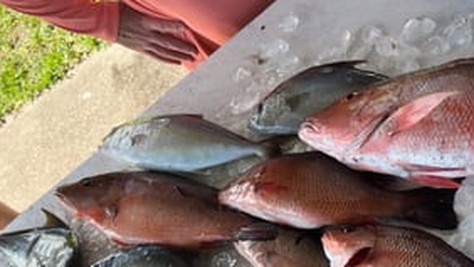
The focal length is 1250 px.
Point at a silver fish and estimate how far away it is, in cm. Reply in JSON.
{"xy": [179, 143], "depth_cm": 146.3}
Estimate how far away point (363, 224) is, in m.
1.315
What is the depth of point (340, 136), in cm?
131.2
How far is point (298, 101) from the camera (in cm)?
142.2
